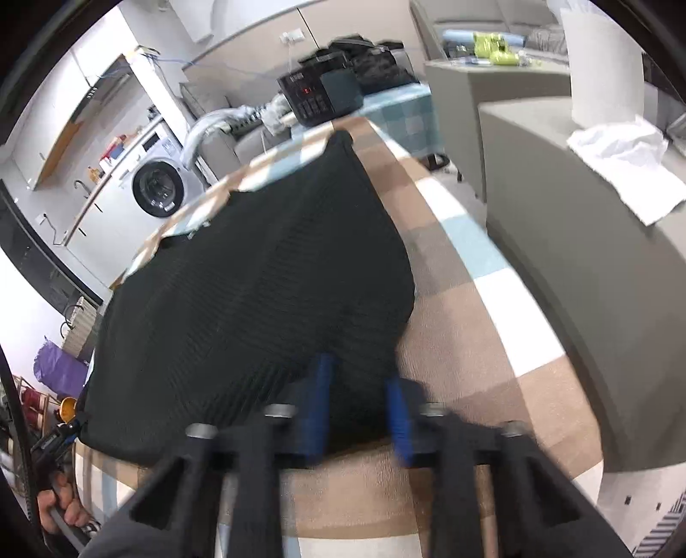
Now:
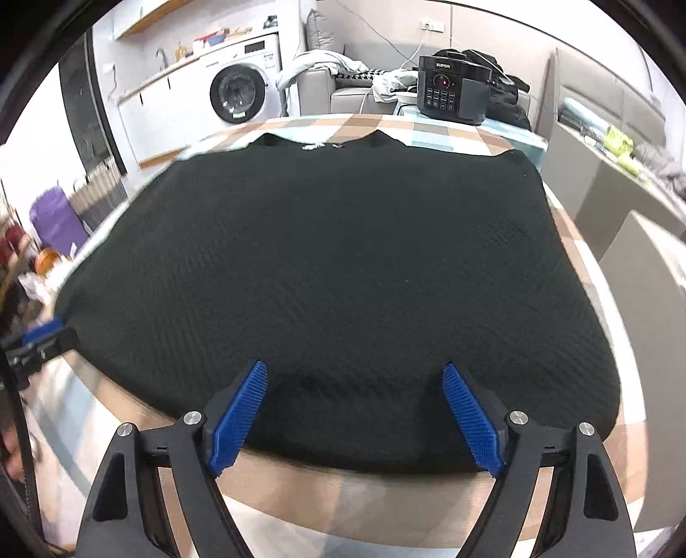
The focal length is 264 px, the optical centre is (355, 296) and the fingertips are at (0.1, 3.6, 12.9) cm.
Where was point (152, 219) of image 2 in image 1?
[113, 346]
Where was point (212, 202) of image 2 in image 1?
[141, 318]
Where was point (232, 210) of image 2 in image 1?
[150, 319]
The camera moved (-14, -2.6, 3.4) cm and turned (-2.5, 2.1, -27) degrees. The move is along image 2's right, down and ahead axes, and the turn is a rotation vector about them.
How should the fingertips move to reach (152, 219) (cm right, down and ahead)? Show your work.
In image 1: (113, 346)
Lens distortion: too large to triangulate
Estimated depth ≈ 21.6 cm
Right of the camera ≈ -22.3 cm
Down from the camera ≈ -8.5 cm
From the fingertips = (right, down, depth) − fingertips = (-22.3, -8.5, 21.6) − (0.1, 3.6, 12.9) = (-22.4, -12.1, 8.7) cm
Would closing now pinch that exact spot? no
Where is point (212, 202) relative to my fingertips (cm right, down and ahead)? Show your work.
In image 1: (141, 318)
Lens distortion: too large to triangulate
Estimated depth ≈ 22.3 cm
Right of the camera ≈ -14.3 cm
Down from the camera ≈ -9.4 cm
From the fingertips = (right, down, depth) − fingertips = (-14.3, -9.4, 22.3) − (0.1, 3.6, 12.9) = (-14.4, -13.0, 9.4) cm
Would closing now pinch that exact spot? no
